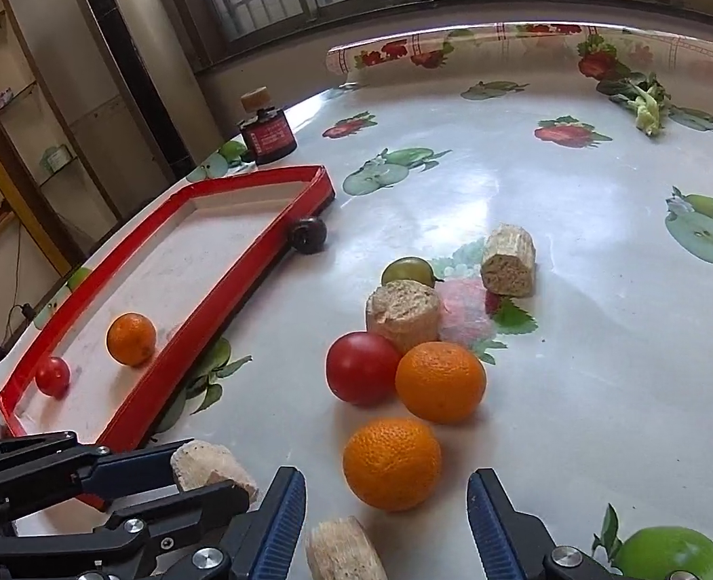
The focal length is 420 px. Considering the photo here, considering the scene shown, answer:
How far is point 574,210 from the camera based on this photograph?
25.1 centimetres

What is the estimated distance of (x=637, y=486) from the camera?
0.117 m

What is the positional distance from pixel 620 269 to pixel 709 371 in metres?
0.079

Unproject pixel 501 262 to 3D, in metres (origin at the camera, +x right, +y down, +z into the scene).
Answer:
(0.072, -0.015, 0.200)

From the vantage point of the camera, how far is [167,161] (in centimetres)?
188.2

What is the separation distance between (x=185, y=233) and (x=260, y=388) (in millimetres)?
253

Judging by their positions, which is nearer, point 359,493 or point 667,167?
point 359,493

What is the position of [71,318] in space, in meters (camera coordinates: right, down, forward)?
(-0.273, 0.013, 0.333)

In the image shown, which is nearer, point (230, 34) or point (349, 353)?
point (349, 353)

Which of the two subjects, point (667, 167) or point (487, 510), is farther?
point (667, 167)

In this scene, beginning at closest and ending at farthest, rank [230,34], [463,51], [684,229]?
[684,229] < [463,51] < [230,34]

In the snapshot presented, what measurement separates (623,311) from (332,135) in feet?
1.346

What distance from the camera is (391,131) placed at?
45.0 centimetres

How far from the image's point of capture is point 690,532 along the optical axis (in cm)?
9.5

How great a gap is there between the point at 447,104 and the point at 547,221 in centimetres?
30.2

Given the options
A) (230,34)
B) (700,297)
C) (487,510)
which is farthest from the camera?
(230,34)

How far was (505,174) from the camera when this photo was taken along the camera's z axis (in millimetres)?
307

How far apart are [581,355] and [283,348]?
0.510 ft

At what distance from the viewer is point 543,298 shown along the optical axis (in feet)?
0.661

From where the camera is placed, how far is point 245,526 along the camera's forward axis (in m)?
0.084

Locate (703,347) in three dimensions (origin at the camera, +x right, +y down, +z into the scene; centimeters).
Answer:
(16.5, 1.9, 14.8)

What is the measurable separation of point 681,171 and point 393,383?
303 millimetres

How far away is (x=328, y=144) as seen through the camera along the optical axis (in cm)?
47.8
